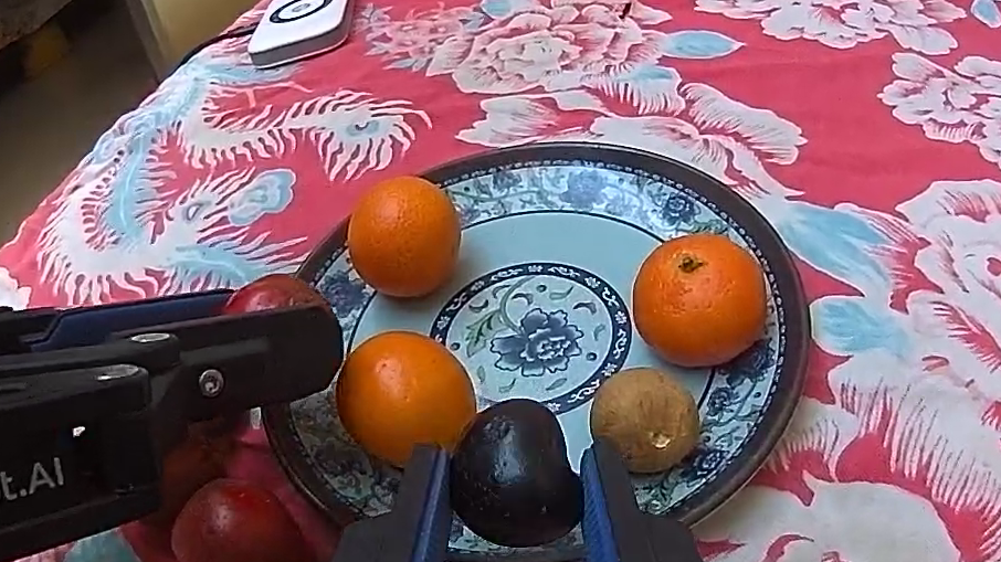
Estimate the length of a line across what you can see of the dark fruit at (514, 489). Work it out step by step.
True size ≈ 2.7 cm
Edge pixels: (485, 410), (535, 546)
Size in pixels = √((535 - 485)² + (546 - 410)²) = 145 px
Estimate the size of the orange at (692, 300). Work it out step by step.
True size ≈ 3.3 cm
Edge pixels: (632, 300), (766, 300)
Size in pixels = 766 - 632 = 134 px
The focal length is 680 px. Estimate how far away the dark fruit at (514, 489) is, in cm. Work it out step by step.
Distance from the camera = focal length · true size / size in pixels = 680 · 2.7 / 145 = 12.7 cm
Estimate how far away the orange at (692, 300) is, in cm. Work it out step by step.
Distance from the camera = focal length · true size / size in pixels = 680 · 3.3 / 134 = 16.7 cm
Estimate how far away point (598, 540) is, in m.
0.099
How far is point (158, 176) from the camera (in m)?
0.300
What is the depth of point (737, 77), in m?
0.279
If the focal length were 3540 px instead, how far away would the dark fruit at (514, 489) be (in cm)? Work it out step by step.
Distance from the camera = focal length · true size / size in pixels = 3540 · 2.7 / 145 = 65.9 cm
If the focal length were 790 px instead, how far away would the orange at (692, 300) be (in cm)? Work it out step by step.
Distance from the camera = focal length · true size / size in pixels = 790 · 3.3 / 134 = 19.5 cm
